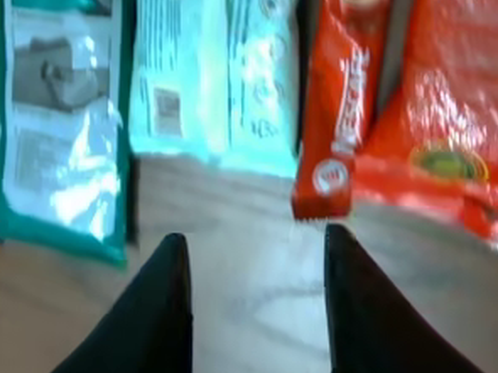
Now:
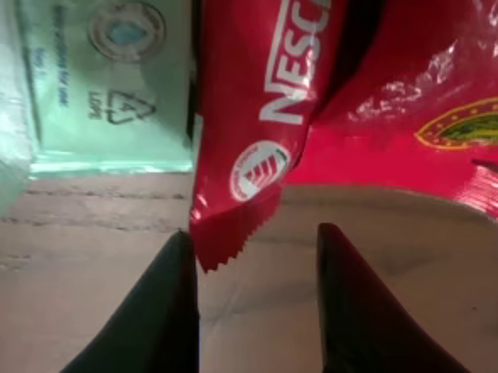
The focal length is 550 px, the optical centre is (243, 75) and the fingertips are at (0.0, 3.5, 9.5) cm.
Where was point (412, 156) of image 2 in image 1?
[415, 181]
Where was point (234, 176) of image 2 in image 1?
[315, 175]
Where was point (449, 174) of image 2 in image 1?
[442, 201]
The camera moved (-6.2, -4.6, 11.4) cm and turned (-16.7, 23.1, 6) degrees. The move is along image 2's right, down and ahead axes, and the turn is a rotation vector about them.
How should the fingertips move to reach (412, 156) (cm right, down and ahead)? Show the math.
In image 1: (415, 181)
Lens distortion: small
Corrected for the turn = (415, 181) rotated by (16.7, -23.1, -6) degrees = (187, 10)
Disparity in x = 187 - 412 = -225 px
Pixels from centre = 187 - 243 = -56 px
Depth = (focal length * move right - pixels from centre * move ahead) / disparity = (550 * (-6.2) - (-56) * 11.4) / (-225) = (-3410 - (-638.4)) / (-225) = -2771.6 / (-225) = 12.3 cm
Right of the camera = (x - centre x) * depth / focal length = (412 - 243) * 12.3 / 550 = 3.8 cm
Down from the camera = (y - centre y) * depth / focal length = (156 - 75) * 12.3 / 550 = 1.8 cm
From the fingertips = (right, down, depth) - fingertips = (3.8, 1.8, 12.3) - (0.0, 3.5, 9.5) = (3.8, -1.7, 2.8) cm
Between the fingers? no
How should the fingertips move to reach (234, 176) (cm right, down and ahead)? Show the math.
In image 1: (315, 175)
Lens distortion: small
Corrected for the turn = (315, 175) rotated by (16.7, -23.1, -6) degrees = (90, 16)
Disparity in y = 16 - 176 = -160 px
Pixels from centre = 16 - 75 = -59 px
Depth = (focal length * move down - pixels from centre * move ahead) / disparity = (550 * (-4.6) - (-59) * 11.4) / (-160) = (-2530 - (-672.6)) / (-160) = -1857.4 / (-160) = 11.6 cm
Right of the camera = (x - centre x) * depth / focal length = (234 - 243) * 11.6 / 550 = -0.2 cm
Down from the camera = (y - centre y) * depth / focal length = (176 - 75) * 11.6 / 550 = 2.1 cm
From the fingertips = (right, down, depth) - fingertips = (-0.2, 2.1, 11.6) - (0.0, 3.5, 9.5) = (-0.2, -1.4, 2.1) cm
Between the fingers? no
